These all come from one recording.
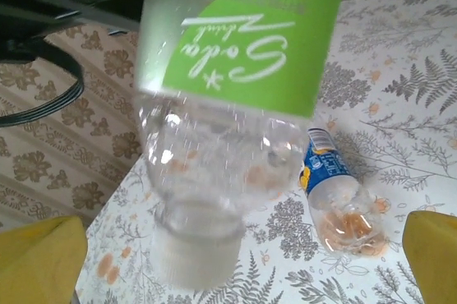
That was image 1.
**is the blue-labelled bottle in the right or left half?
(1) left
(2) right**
2

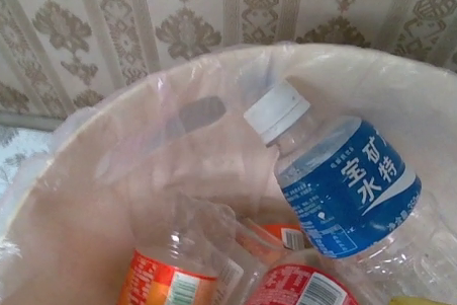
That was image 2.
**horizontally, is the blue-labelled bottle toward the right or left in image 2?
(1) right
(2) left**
1

